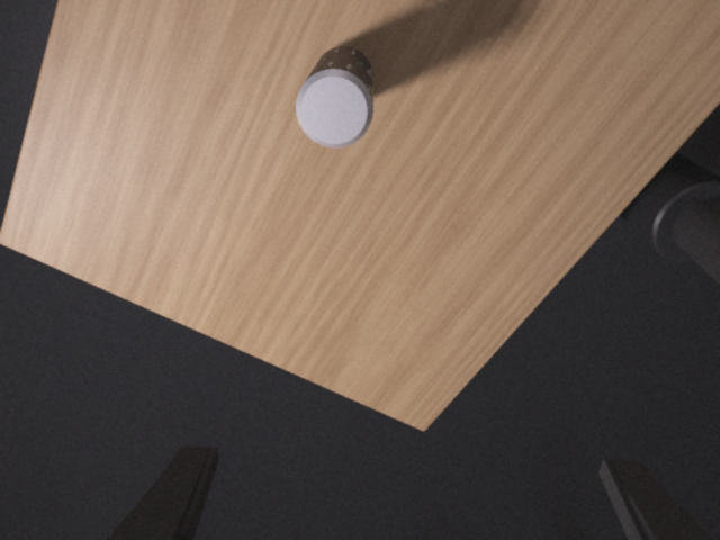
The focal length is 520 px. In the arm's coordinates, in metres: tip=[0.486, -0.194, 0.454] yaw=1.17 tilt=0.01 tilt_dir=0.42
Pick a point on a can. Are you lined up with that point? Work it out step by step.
Can: pixel (336, 98)
Where the gripper would land: (382, 97)
Offset right in the picture ~ -0.033 m
Offset up in the picture ~ 0.025 m
Picture right, in the arm's axes = (cos(yaw), sin(yaw)) = (cos(1.17), sin(1.17)) = (0.390, 0.921)
Picture up, in the arm's axes = (-sin(yaw), cos(yaw)) = (-0.921, 0.390)
Move = offset right * picture right + offset up * picture up = -0.033 * (0.390, 0.921) + 0.025 * (-0.921, 0.390) = (-0.036, -0.021) m
New position = tip + move = (0.486, -0.194) + (-0.036, -0.021) = (0.450, -0.215) m
Length of the move = sqrt((-0.036)**2 + (-0.021)**2) = 0.042 m
Lined up (within 0.02 m)? 0.042 >= 0.02, so no
